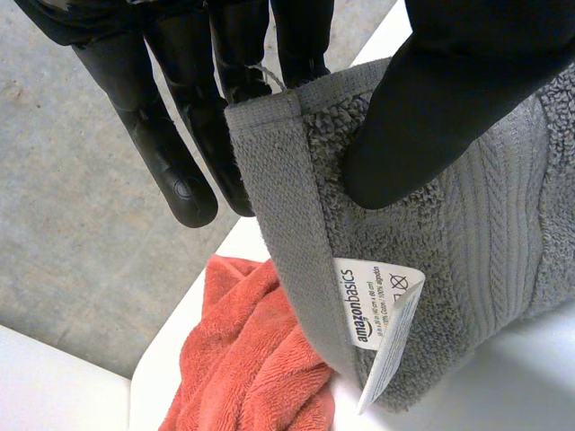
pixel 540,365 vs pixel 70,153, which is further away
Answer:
Pixel 70,153.
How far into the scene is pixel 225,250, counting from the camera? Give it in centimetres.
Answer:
65.3 cm.
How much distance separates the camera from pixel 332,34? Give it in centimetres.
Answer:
73.0 cm.
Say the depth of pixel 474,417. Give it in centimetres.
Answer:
18.1 cm.
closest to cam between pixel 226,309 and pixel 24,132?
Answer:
Pixel 226,309.
